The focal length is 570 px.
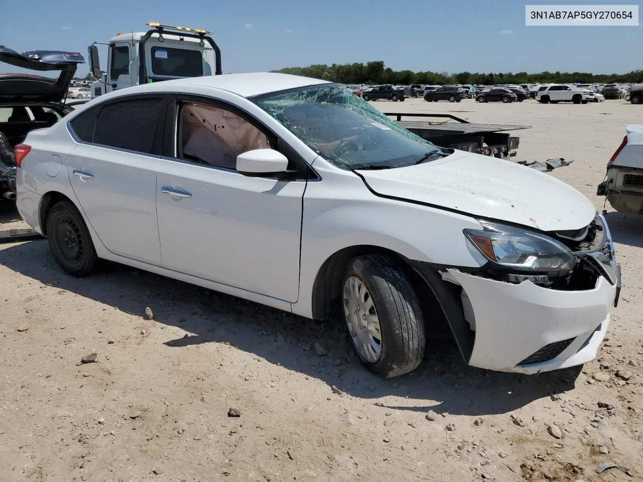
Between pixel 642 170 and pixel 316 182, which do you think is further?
pixel 642 170

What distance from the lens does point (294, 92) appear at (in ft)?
13.3

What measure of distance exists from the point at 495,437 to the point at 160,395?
186cm

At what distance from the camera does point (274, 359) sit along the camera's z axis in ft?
12.0

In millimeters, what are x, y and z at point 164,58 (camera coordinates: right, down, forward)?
(-3189, -3698, 11508)

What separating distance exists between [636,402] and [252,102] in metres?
2.91

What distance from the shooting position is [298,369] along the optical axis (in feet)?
11.6

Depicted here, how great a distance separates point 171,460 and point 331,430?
806 mm

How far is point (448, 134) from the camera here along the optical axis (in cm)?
688

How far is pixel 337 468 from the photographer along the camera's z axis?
2.66 meters

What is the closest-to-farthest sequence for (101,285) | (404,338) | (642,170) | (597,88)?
(404,338) < (101,285) < (642,170) < (597,88)

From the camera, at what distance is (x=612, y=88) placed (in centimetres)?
4912

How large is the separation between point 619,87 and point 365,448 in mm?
55714

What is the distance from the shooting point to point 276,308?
390 cm

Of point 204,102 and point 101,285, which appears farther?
point 101,285

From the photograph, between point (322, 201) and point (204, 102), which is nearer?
point (322, 201)

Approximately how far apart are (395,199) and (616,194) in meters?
4.19

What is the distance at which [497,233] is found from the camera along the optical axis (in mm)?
2846

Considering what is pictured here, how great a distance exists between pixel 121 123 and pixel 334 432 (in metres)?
2.98

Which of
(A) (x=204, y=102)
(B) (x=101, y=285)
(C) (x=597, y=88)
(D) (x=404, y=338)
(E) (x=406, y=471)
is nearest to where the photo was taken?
(E) (x=406, y=471)

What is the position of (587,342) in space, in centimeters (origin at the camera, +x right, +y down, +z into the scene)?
(146, 56, 312)

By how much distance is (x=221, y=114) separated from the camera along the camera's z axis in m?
4.07

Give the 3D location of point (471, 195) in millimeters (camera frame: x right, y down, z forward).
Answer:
(811, -248, 3064)
